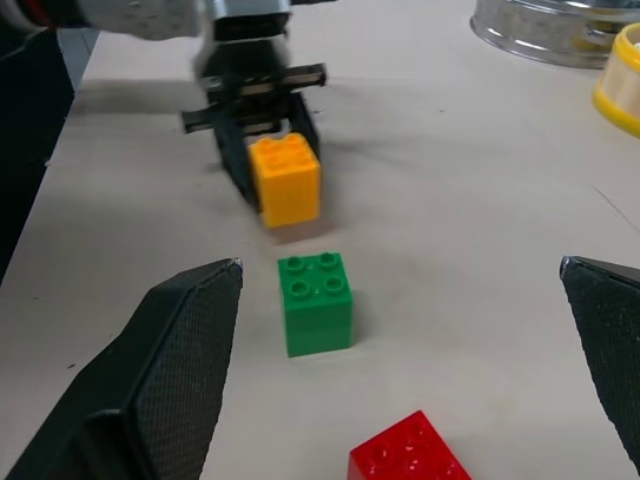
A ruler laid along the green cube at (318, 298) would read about 44 mm.
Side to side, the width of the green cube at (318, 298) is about 28 mm.
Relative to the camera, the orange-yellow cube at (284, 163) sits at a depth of 254 mm.
